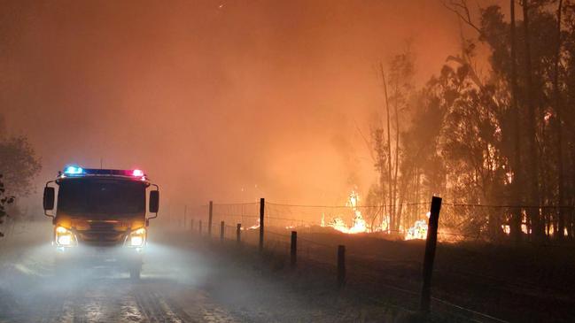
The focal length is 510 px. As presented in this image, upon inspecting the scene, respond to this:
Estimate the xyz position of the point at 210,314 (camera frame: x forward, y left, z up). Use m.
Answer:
(10.53, 1.58, -3.14)

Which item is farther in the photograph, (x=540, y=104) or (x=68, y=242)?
(x=540, y=104)

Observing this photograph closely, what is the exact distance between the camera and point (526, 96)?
97.6ft

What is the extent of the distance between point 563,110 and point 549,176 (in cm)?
401

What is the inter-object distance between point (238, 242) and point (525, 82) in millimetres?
19032

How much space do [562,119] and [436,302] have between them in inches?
947

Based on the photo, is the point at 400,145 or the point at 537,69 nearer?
the point at 537,69

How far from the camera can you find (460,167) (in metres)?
44.4

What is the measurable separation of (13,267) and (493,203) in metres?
27.1

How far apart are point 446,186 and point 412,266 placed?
119 feet

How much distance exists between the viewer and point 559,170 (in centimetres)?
2638

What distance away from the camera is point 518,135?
28.9 m

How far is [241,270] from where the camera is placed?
58.9 ft

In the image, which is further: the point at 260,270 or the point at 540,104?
the point at 540,104

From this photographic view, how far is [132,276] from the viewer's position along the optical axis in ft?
50.1

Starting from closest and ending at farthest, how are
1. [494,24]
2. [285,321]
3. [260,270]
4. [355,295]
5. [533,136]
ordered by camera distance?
[285,321] < [355,295] < [260,270] < [533,136] < [494,24]

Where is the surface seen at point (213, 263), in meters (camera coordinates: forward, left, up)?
(20.97, 3.04, -4.16)

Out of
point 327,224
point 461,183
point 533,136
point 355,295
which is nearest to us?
point 355,295

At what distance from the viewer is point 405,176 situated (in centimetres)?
5812

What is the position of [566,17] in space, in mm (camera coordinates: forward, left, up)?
(27562, -14986, 7755)

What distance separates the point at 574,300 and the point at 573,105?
18853 mm

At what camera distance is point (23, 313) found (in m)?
10.1

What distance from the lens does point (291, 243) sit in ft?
51.5
